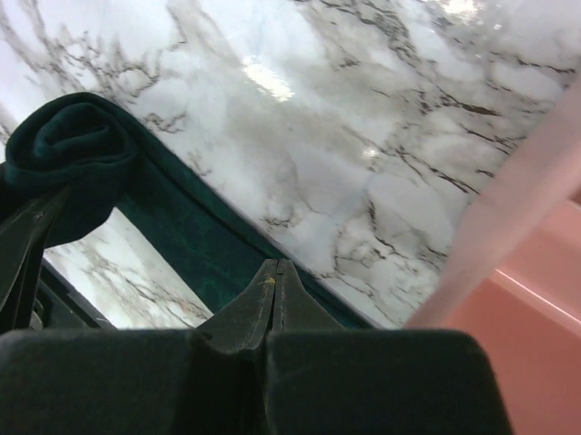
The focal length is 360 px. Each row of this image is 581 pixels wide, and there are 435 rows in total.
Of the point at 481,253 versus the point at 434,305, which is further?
the point at 434,305

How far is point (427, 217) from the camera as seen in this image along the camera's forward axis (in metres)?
0.153

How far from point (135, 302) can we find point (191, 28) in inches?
8.15

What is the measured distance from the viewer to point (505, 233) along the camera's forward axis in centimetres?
13.7

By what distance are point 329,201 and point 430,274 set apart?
2.25 inches

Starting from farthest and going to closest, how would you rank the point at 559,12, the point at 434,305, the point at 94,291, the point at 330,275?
the point at 94,291
the point at 330,275
the point at 434,305
the point at 559,12

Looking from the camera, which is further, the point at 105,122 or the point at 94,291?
the point at 94,291

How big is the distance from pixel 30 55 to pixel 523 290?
30.3 cm

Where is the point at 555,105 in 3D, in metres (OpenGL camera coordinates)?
(0.089, 0.038, -0.119)

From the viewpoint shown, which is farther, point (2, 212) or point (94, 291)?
point (94, 291)

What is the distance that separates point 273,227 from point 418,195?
3.01 inches

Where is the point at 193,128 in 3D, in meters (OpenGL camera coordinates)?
(-0.051, 0.047, -0.191)

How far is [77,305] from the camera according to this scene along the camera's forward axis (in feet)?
1.093

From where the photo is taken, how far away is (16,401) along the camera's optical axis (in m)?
0.030

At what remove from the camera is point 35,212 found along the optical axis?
0.495 ft

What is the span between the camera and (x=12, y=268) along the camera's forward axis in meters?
0.127

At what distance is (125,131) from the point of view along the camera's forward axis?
20.0cm

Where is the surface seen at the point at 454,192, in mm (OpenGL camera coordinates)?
(66, 10, -144)

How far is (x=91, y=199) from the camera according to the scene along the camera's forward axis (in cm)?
19.4

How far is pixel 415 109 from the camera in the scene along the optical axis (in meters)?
0.139

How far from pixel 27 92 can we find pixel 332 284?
0.786 ft

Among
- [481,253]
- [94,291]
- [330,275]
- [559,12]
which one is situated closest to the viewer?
[559,12]

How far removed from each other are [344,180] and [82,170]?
0.126m
